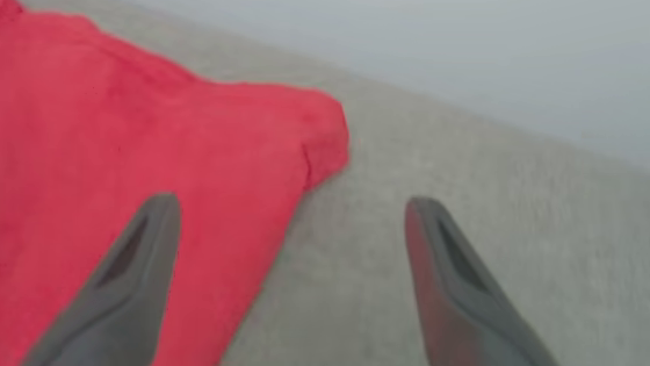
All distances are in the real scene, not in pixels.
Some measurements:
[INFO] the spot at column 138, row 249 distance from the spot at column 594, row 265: 22.6 centimeters.
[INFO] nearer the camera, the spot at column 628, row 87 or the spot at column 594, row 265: The spot at column 594, row 265.
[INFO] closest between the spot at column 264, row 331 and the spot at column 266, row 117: The spot at column 264, row 331.
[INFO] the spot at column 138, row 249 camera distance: 9.3 centimeters.
